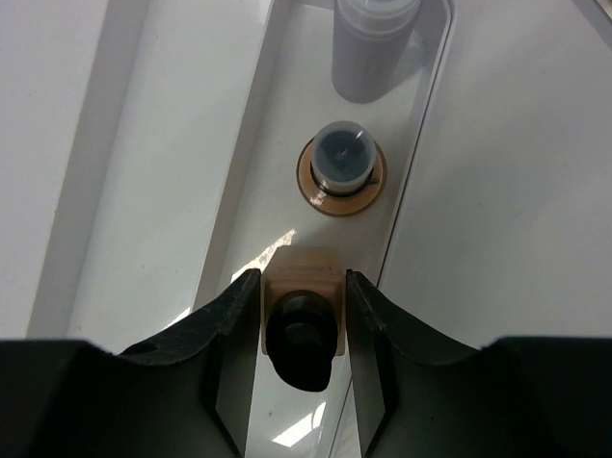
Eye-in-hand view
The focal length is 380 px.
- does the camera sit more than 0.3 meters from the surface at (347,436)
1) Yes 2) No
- 2
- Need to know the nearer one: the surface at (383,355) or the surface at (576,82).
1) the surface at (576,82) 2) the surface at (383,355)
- 2
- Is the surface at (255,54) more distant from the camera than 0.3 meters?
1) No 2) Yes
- 1
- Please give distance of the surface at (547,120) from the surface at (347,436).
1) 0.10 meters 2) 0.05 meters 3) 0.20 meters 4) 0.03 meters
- 3
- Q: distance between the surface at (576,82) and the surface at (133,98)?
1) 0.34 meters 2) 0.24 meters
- 2
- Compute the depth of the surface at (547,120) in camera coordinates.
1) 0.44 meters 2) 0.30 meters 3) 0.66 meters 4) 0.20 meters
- 4
